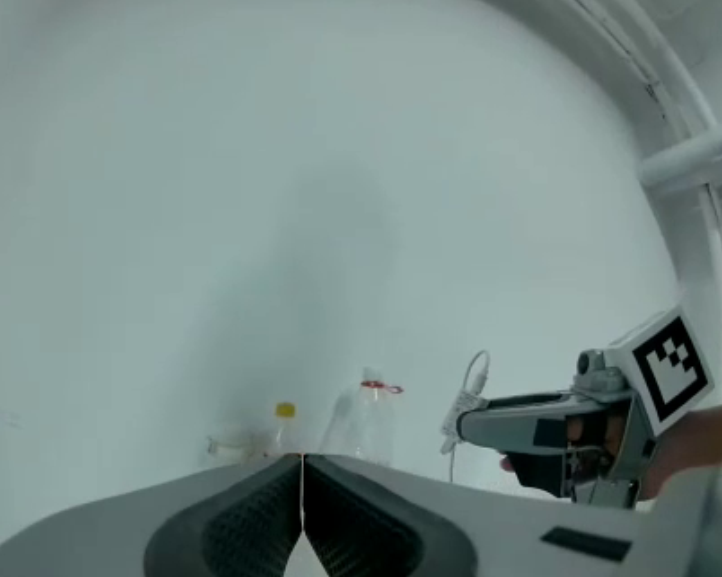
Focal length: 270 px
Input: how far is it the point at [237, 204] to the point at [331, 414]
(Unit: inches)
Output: Just about 16.7 in.
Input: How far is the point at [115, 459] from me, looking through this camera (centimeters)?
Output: Depth: 29.3 cm.
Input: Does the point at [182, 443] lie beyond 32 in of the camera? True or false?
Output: false
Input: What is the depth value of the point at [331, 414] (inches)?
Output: 17.6 in, roughly.
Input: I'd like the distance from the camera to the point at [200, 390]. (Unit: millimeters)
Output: Looks like 378 mm.
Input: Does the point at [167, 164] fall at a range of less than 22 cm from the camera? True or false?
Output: false
